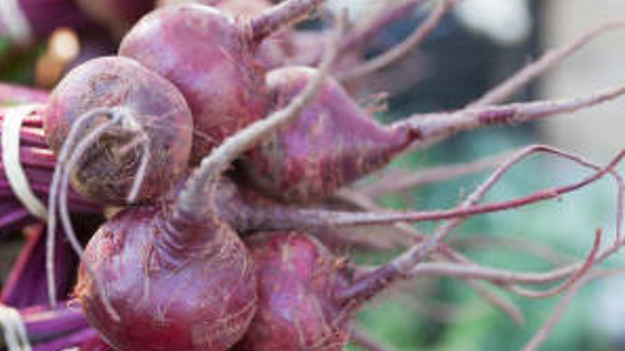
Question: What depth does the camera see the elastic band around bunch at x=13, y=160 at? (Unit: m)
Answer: Approx. 0.598 m

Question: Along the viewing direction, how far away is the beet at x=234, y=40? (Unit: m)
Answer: Approx. 0.567 m

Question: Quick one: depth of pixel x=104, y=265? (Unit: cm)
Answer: Approx. 53.9 cm

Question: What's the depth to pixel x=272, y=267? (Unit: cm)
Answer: Approx. 56.9 cm

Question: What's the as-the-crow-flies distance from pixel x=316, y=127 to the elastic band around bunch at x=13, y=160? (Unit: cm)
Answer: Approx. 11.7 cm

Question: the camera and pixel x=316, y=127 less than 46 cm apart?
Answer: No

